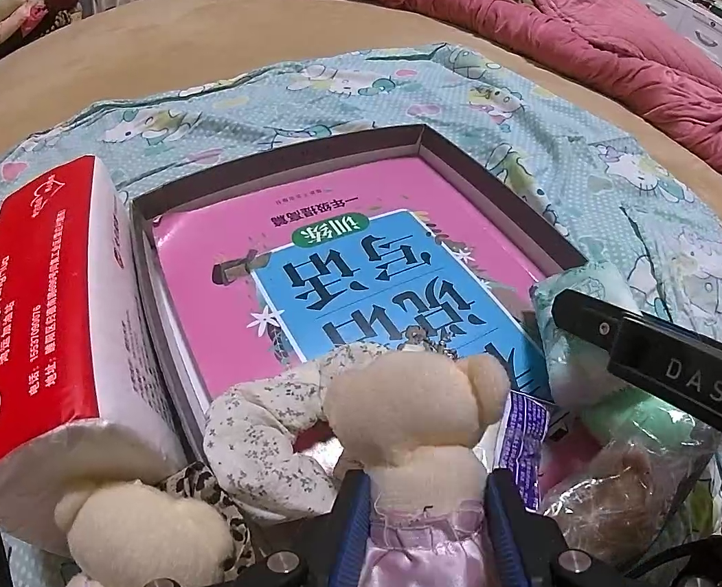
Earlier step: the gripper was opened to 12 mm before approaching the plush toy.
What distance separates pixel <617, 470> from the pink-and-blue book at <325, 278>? It's about 17.5 cm.
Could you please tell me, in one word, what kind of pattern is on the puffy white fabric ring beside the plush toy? Floral
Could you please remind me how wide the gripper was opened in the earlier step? It was 12 mm.
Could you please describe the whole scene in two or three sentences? A shallow open box holding a book with Chinese writing on its cover rests on a light blue cartoon-print cloth. Around it are a red and white package, plush toys, a fabric ring and some items in plastic wrapping. Parts of a dark gripper appear at the edges, and pink bedding is visible in the background.
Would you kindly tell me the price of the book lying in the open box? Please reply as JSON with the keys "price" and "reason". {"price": null, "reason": "The price cannot be determined from this photo."}
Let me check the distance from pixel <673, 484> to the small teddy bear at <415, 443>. Estimated: 12.2 cm.
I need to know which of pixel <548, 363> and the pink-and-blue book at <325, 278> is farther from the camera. The farther one is the pink-and-blue book at <325, 278>.
